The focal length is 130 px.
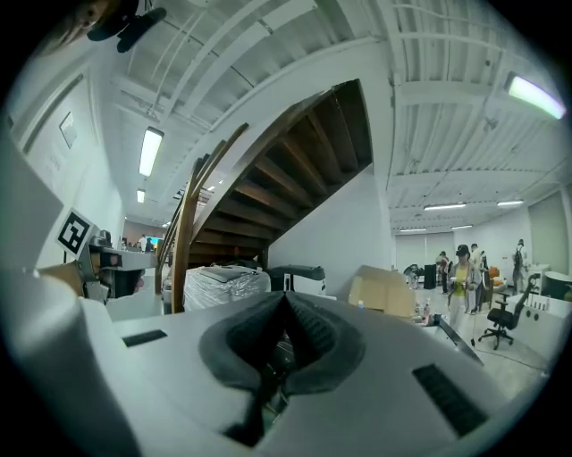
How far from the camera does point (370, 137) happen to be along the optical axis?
1.076m

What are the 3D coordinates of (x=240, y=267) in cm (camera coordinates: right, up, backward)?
(-41.3, -37.5, -117.3)

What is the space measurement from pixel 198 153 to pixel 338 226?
1.986 m

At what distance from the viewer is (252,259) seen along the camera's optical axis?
2337mm

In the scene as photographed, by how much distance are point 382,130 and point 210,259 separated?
2.582 m

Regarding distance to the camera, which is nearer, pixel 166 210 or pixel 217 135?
pixel 217 135

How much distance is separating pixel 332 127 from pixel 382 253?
151.9 cm

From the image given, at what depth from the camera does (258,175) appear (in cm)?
113.0

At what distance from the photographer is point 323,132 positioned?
104.3 cm

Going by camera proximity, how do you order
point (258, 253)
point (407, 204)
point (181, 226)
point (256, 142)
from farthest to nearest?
point (407, 204), point (258, 253), point (181, 226), point (256, 142)

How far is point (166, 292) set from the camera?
4.207 ft

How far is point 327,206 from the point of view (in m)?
1.833

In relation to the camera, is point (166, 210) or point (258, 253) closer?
point (258, 253)

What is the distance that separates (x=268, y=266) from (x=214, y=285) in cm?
149.7

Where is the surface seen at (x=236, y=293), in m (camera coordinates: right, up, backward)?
(-0.313, -0.423, -0.773)

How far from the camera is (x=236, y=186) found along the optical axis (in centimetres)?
103.4

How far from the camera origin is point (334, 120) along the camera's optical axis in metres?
0.938
